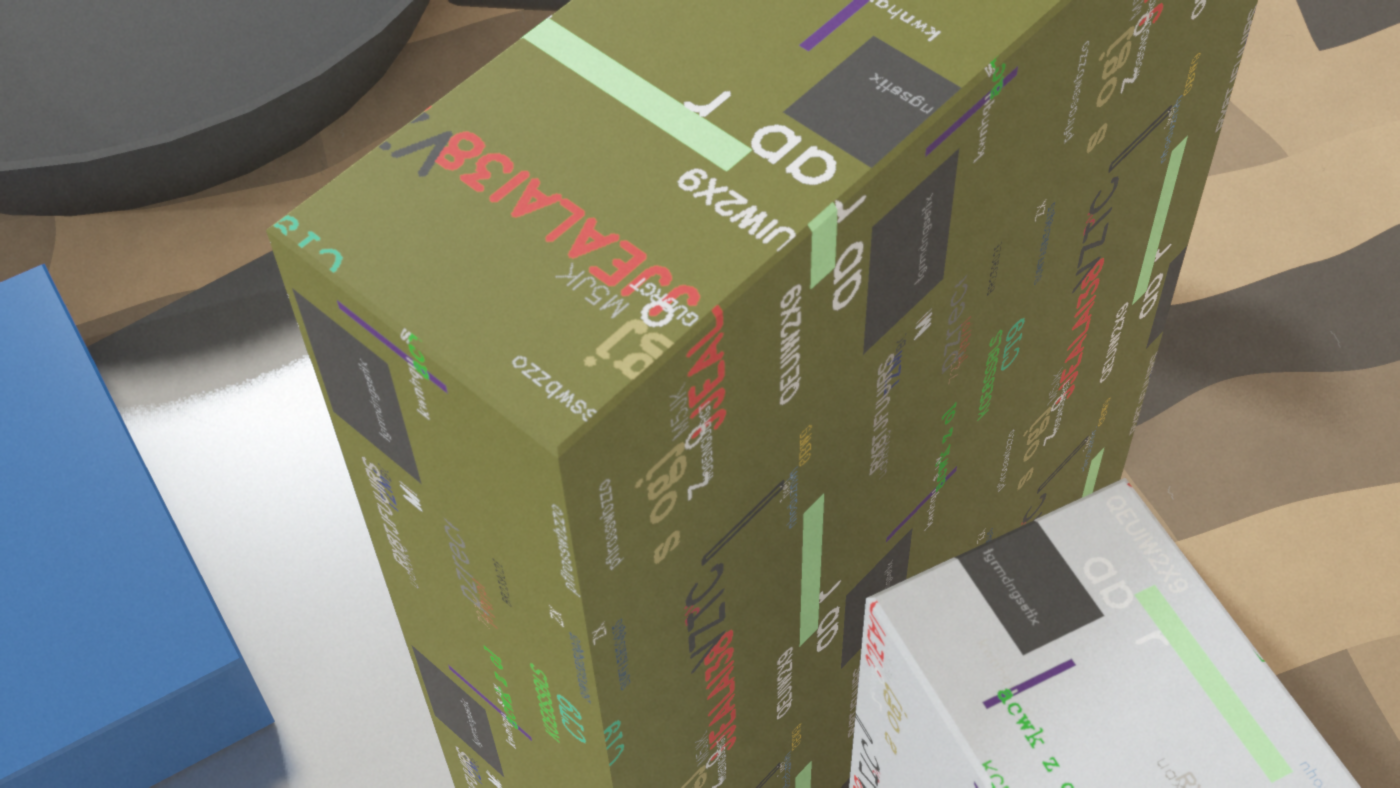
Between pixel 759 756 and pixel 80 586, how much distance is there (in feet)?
0.53

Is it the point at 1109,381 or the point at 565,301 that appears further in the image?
the point at 1109,381

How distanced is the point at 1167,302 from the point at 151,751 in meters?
0.24

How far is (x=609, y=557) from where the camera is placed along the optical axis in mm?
245

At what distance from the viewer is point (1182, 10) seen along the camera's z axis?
297 millimetres

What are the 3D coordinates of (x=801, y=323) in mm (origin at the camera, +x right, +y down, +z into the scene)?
(14, -9, 250)

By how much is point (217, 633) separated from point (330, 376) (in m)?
0.16

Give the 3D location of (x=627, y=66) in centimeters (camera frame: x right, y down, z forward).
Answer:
(-1.0, -4.5, 25.3)

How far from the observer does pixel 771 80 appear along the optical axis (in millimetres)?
251

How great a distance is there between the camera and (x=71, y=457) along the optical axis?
42.7 centimetres

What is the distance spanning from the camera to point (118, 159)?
0.47m

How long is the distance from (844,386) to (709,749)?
0.266 feet

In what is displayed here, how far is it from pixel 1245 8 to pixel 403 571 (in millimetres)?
172

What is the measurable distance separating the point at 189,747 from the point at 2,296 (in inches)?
4.95

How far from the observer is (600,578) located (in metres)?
0.25

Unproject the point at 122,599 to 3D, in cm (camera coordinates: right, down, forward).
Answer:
(-12.6, 4.5, 40.5)

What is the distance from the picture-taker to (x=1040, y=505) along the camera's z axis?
0.40 metres

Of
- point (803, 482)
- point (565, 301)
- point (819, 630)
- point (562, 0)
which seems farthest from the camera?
point (562, 0)

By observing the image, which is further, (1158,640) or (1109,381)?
(1109,381)

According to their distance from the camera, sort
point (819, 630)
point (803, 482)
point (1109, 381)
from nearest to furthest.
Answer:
point (803, 482), point (819, 630), point (1109, 381)

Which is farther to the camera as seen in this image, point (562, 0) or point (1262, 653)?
point (562, 0)

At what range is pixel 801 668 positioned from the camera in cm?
33.7

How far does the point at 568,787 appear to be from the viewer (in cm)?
31.6
